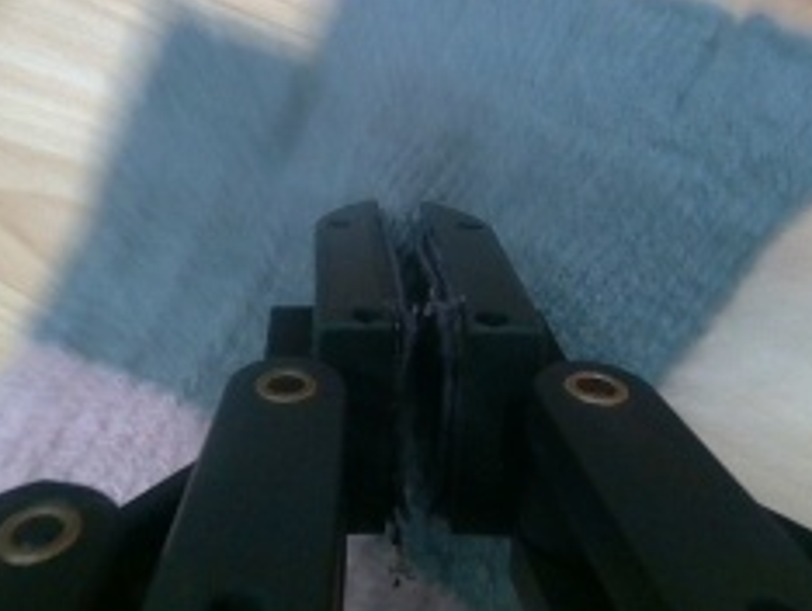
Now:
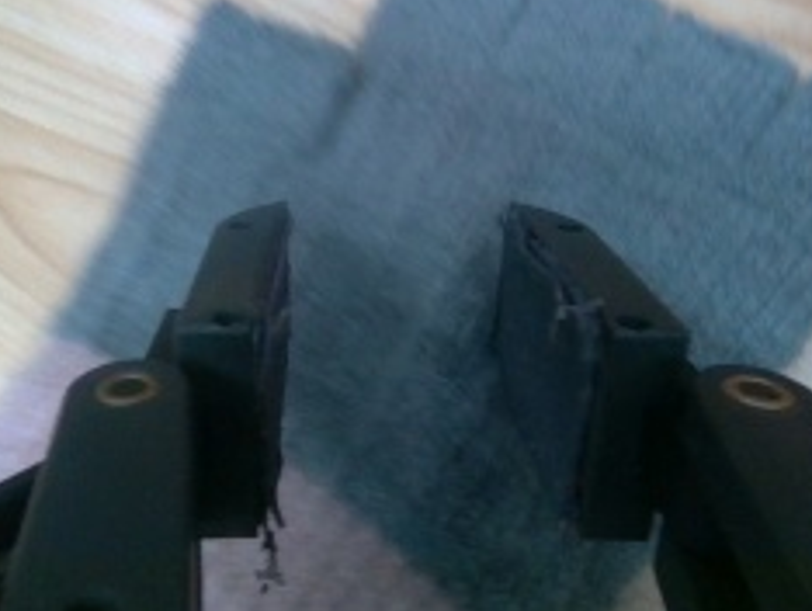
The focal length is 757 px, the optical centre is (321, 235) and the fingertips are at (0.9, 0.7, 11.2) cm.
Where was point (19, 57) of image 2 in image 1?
[23, 89]
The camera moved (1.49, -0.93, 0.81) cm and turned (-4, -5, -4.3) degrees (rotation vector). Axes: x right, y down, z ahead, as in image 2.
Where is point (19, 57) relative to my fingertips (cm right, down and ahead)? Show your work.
In image 1: (23, 89)
Lens distortion: small
Corrected for the turn = (23, 89) rotated by (4, 5, 4.3) degrees = (106, 19)
Parallax in x = 106 - 19 = 87 px
Pixels from centre = 106 - 321 = -215 px
Depth = (focal length × move right - pixels from centre × move ahead) / parallax = (757 × 1.49 - (-215) × 0.81) / 87 = (1127.93 - (-174.15)) / 87 = 1302.08 / 87 = 15.0 cm
Right of the camera = (x - centre x) × depth / focal length = (19 - 321) × 15.0 / 757 = -6.0 cm
Down from the camera = (y - centre y) × depth / focal length = (57 - 235) × 15.0 / 757 = -3.5 cm
From the fingertips = (right, down, depth) - fingertips = (-6.0, -3.5, 15.0) - (0.9, 0.7, 11.2) = (-6.9, -4.2, 3.8) cm
Is that point where the fingertips would close? no
